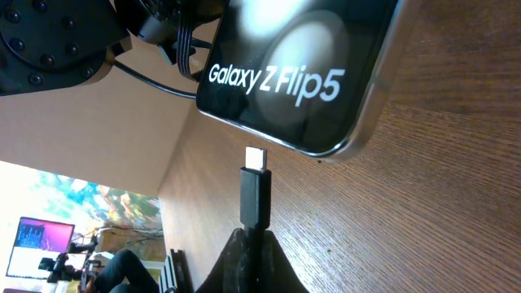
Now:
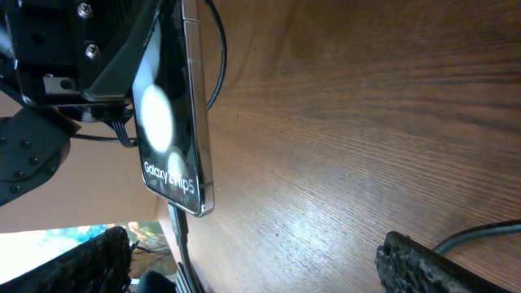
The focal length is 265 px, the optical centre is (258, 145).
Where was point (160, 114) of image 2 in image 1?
out of view
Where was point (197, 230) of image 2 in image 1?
[205, 219]
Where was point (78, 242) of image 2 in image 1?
[67, 198]
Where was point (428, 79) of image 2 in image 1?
out of view
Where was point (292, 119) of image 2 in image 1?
[399, 109]
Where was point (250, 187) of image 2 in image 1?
[300, 184]
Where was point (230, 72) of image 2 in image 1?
hidden
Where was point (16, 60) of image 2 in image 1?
out of view
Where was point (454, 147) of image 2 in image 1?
out of view
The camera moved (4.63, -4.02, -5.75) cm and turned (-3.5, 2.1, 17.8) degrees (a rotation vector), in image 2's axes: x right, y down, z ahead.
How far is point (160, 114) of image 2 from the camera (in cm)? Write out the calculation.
In image 1: out of view, so can't triangulate
Depth ~ 13.0 cm
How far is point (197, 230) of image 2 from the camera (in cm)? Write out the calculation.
In image 1: (205, 219)
Lens distortion: small
Corrected for the turn = (205, 219) rotated by (3.5, -2.1, -17.8) degrees = (218, 216)
Parallax in x = 218 - 197 = 21 px
Pixels from centre = 218 - 258 = -40 px
Depth = (focal length * move right - pixels from centre * move ahead) / parallax = (265 * 4.63 - (-40) * (-5.75)) / 21 = (1226.95 - 230) / 21 = 996.95 / 21 = 47.5 cm
